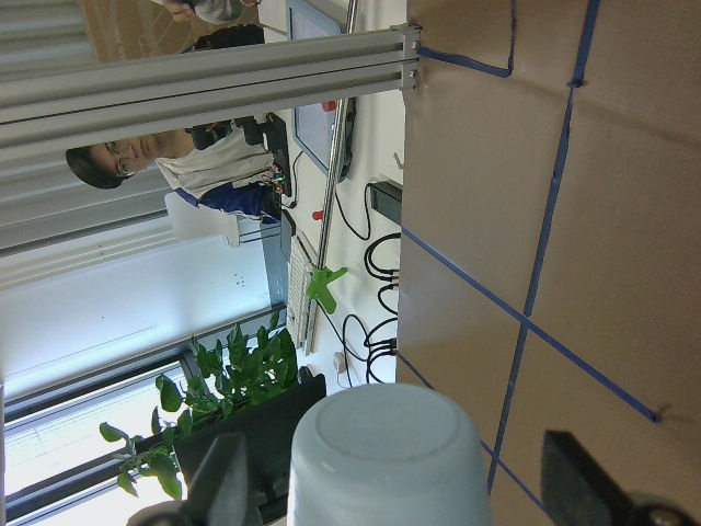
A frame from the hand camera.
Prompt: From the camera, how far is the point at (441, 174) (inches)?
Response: 24.0 inches.

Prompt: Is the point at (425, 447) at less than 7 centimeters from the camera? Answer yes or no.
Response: No.

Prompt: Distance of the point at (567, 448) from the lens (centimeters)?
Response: 13.3 centimeters.

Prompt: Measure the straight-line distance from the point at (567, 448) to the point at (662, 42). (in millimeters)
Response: 332 millimeters.

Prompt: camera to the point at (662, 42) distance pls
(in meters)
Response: 0.348 meters.

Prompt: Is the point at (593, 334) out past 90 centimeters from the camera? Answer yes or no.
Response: No.

